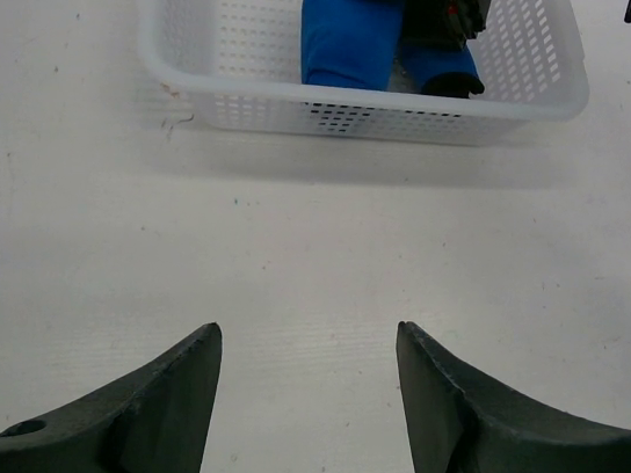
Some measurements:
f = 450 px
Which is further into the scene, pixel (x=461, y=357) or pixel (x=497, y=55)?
Pixel (x=497, y=55).
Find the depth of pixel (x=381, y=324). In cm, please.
36.5 cm.
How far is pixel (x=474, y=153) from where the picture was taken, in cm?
43.9 cm.
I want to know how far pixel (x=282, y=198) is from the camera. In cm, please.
39.2 cm.
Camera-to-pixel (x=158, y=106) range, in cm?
40.6 cm.
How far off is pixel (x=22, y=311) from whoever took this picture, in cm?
33.0 cm.
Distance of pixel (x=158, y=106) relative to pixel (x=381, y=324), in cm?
26.9 cm.
